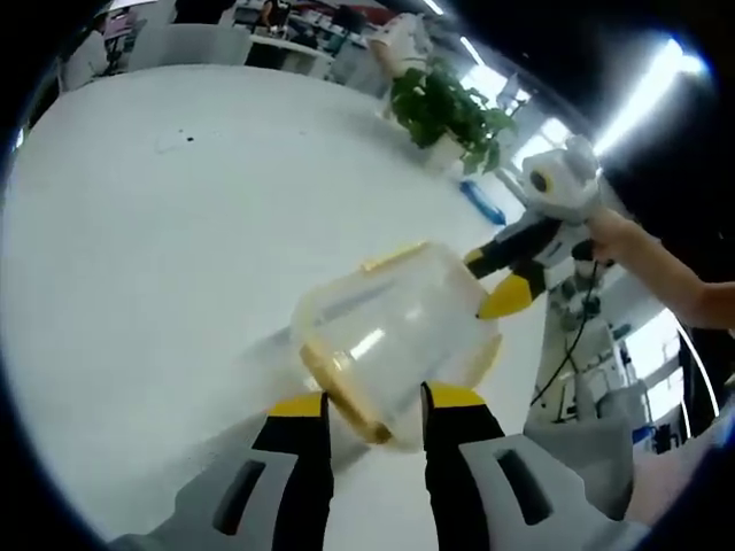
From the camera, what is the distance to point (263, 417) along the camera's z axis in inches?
5.18

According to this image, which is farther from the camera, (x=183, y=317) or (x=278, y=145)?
(x=278, y=145)

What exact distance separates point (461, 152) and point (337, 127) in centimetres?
31.7

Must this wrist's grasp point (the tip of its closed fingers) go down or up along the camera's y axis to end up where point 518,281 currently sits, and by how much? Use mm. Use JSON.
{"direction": "up", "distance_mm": 45}

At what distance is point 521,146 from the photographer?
318.9 cm

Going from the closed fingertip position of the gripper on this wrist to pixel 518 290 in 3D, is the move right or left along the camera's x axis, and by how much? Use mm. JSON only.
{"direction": "right", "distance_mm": 118}

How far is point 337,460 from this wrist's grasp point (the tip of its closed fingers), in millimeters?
87

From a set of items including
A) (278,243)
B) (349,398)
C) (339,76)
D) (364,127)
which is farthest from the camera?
(339,76)

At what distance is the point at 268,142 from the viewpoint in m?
0.30

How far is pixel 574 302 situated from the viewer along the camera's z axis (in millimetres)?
2500

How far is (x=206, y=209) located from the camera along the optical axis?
19.1cm

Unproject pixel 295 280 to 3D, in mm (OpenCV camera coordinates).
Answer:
(-70, 4, 208)

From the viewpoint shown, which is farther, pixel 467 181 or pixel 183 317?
pixel 467 181

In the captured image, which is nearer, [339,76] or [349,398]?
[349,398]

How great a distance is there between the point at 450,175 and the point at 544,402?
2.02m

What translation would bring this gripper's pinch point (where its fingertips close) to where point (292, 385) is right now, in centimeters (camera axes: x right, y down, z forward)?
(-5.7, 2.8, 3.2)

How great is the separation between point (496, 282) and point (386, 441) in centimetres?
41.2

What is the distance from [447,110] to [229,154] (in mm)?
470

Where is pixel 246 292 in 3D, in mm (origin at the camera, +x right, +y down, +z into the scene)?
(-102, 13, 176)

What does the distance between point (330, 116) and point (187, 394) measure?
610 millimetres

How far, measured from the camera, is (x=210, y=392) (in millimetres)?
120

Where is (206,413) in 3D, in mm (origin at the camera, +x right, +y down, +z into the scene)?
(-108, 89, 110)

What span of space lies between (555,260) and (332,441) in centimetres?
22.5

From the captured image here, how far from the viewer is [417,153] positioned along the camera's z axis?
0.66m

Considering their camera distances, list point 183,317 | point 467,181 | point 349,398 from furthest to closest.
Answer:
point 467,181
point 183,317
point 349,398

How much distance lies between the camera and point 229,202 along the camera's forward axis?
0.21m

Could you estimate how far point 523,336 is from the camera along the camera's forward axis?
0.38 m
